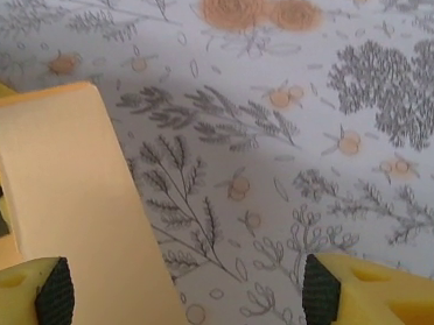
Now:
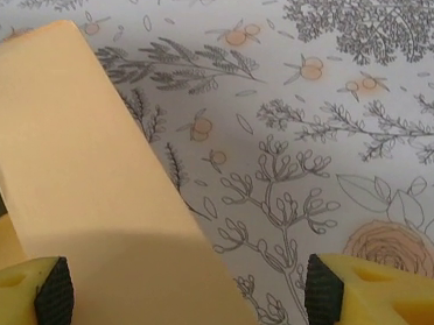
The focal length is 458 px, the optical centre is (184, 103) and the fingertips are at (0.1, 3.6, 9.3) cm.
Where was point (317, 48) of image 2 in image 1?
[357, 122]
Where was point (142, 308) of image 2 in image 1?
out of view
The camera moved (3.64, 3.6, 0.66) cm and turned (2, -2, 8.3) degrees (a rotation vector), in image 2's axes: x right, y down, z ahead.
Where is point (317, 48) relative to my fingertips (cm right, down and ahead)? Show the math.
Same point in image 1: (357, 122)
Lens distortion: small
With the camera's turn undone = (357, 122) rotated by (-2, 2, -8.3) degrees = (378, 112)
Shift in y = 112 − 48 = 64 px
Pixels from centre = 112 − 103 = 9 px
Depth = (focal length × move down − pixels from centre × move ahead) / shift = (458 × 3.6 − 9 × 0.66) / 64 = (1648.8 − 5.94) / 64 = 1642.86 / 64 = 25.7 cm
Right of the camera = (x − centre x) × depth / focal length = (317 − 184) × 25.7 / 458 = 7.5 cm
Down from the camera = (y − centre y) × depth / focal length = (48 − 103) × 25.7 / 458 = -3.1 cm
From the fingertips = (right, down, depth) − fingertips = (7.5, -3.1, 25.7) − (0.1, 3.6, 9.3) = (7.4, -6.7, 16.4) cm
If I closed now, would that point be between the fingertips? no
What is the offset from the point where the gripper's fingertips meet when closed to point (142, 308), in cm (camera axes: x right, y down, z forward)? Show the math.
Same point in image 1: out of view, so can't triangulate
Depth by eye ≈ 10.0 cm
Right of the camera = (x − centre x) × depth / focal length = (142 − 184) × 10.0 / 458 = -0.9 cm
Down from the camera = (y − centre y) × depth / focal length = (308 − 103) × 10.0 / 458 = 4.5 cm
From the fingertips = (right, down, depth) − fingertips = (-0.9, 4.5, 10.0) − (0.1, 3.6, 9.3) = (-1.0, 0.9, 0.7) cm
If I closed now, would that point be between the fingertips? maybe
